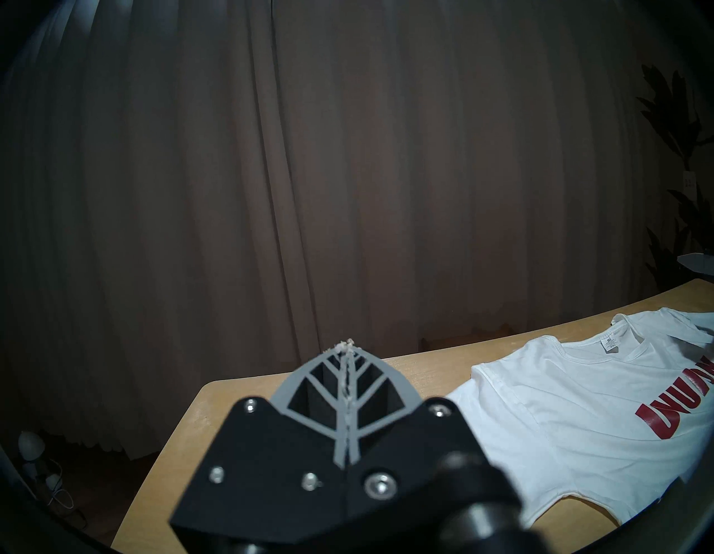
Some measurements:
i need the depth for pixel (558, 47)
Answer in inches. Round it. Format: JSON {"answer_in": 33}
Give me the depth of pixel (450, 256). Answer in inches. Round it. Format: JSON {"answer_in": 41}
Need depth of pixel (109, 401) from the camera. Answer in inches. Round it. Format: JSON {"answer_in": 39}
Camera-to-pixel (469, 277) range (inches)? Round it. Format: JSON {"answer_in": 42}
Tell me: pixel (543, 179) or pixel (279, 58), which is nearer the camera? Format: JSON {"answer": "pixel (279, 58)"}
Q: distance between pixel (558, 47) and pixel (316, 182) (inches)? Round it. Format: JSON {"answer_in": 45}
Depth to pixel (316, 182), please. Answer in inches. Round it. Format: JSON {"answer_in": 36}
